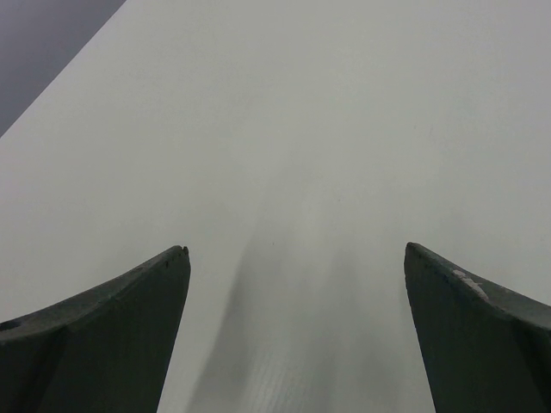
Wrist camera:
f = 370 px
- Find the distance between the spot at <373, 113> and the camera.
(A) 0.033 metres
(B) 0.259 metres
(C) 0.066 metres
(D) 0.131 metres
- B
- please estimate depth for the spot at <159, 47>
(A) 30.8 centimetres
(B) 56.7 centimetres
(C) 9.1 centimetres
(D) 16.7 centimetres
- A
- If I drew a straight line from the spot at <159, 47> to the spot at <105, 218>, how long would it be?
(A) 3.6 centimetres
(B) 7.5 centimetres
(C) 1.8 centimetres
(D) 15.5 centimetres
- D
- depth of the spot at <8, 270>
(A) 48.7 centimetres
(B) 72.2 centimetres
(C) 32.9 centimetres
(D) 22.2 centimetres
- D
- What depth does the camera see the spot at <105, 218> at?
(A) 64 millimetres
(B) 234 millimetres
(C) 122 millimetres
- B
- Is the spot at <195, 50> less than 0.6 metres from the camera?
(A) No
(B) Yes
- B
